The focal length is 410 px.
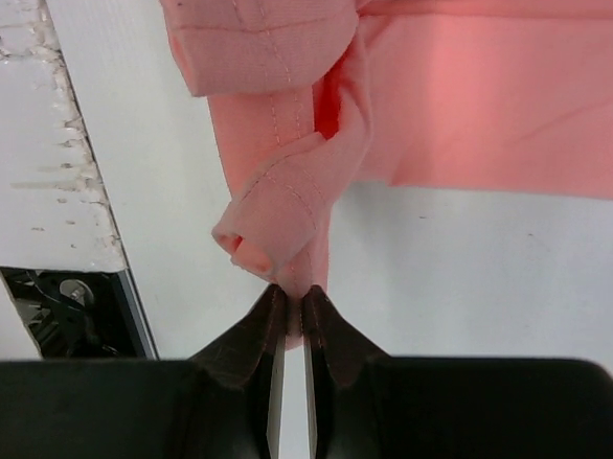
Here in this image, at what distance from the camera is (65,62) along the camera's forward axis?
0.25m

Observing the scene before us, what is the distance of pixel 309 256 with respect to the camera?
13.8cm

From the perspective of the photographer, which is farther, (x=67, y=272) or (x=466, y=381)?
(x=67, y=272)

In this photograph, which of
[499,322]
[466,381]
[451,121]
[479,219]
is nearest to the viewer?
[466,381]

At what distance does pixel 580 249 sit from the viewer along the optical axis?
10.20 inches

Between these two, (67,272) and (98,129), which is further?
(67,272)

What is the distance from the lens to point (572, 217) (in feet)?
0.82

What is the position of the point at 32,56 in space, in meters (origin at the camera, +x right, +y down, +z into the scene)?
(-0.171, -0.108, 0.252)

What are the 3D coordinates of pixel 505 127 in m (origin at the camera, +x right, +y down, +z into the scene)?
(0.110, -0.056, 0.228)

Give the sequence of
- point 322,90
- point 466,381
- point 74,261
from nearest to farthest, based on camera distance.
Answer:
point 466,381 < point 322,90 < point 74,261

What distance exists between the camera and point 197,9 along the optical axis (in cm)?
12.6

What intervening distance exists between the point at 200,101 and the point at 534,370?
0.25 m

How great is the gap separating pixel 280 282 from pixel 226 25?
8.4 cm

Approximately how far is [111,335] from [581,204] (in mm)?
362

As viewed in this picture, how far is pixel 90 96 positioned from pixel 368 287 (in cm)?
22.4

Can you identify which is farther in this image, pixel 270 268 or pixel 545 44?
pixel 545 44

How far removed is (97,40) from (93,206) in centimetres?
11.4

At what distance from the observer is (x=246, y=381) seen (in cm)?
6.2

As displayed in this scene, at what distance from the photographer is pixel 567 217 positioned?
25.1 centimetres

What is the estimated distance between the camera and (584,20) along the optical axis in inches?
7.73

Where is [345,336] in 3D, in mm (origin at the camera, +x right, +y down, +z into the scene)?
(9, 24, 93)

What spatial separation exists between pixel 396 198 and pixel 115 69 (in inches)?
7.51

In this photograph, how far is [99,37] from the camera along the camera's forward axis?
24.1 cm
